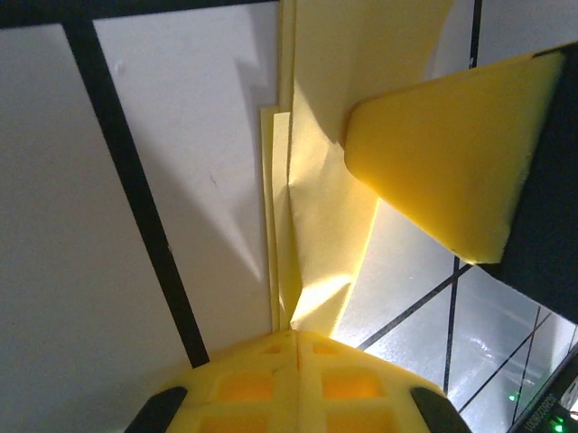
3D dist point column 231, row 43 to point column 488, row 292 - 159 millimetres.
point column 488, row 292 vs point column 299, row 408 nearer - Point column 299, row 408.
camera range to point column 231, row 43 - 61 millimetres.
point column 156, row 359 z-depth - 72 millimetres.
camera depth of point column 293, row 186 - 78 millimetres.
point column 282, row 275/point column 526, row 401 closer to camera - Point column 282, row 275.
